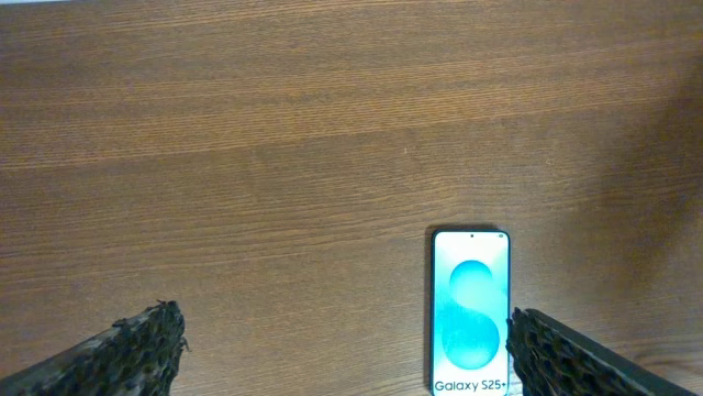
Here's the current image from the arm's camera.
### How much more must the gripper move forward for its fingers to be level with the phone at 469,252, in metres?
Close to 0.213m.

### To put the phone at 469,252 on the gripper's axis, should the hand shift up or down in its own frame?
You'd move down.

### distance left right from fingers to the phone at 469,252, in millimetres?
Looks like 113mm right.

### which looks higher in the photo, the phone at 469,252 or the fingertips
In the photo, the phone at 469,252 appears higher than the fingertips.

